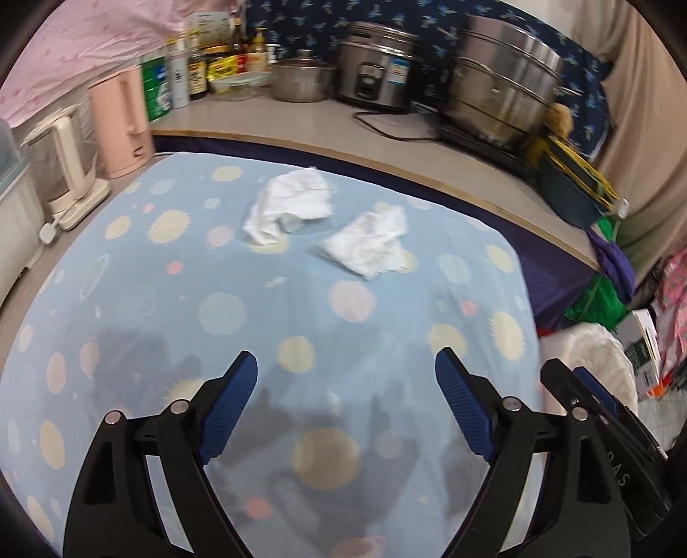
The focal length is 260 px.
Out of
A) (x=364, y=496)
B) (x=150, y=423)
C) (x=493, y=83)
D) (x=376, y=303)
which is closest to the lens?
(x=150, y=423)

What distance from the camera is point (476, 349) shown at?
24.8 cm

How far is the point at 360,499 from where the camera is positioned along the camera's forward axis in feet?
0.49

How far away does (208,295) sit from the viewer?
23.7 centimetres

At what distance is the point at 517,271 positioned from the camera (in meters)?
0.35

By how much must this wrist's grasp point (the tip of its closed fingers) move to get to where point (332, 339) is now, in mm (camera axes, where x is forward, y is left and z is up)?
(102, 11, -20)

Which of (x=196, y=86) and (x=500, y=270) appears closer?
(x=500, y=270)

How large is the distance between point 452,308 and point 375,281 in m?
0.09

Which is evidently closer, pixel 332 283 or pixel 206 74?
pixel 332 283

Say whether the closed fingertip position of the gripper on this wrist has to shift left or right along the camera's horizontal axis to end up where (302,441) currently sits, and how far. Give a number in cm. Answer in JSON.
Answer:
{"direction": "left", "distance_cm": 3.1}

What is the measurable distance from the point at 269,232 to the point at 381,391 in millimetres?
201

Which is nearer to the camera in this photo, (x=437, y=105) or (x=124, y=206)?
(x=124, y=206)

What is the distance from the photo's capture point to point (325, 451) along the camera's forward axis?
170mm

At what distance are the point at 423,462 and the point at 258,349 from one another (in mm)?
172

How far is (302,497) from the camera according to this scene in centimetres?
14.3

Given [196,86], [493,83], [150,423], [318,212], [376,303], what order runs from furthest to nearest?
1. [196,86]
2. [493,83]
3. [318,212]
4. [376,303]
5. [150,423]

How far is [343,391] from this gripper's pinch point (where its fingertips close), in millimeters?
94

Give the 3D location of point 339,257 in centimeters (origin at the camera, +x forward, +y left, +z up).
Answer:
(27.3, 0.5, 2.2)

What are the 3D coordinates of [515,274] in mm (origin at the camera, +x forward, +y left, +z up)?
(339, -257, 5)

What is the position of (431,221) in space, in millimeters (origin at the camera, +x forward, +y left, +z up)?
(365, -127, 83)

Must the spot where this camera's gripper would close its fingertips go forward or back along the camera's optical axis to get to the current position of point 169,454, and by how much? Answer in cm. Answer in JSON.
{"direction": "back", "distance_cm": 8.3}

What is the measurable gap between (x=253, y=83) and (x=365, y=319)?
0.70m

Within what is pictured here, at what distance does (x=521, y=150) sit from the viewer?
51.9cm

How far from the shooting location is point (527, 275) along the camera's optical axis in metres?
0.57

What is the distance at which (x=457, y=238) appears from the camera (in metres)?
0.35

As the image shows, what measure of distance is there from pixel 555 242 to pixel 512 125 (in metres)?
0.29

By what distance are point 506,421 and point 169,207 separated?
411 millimetres
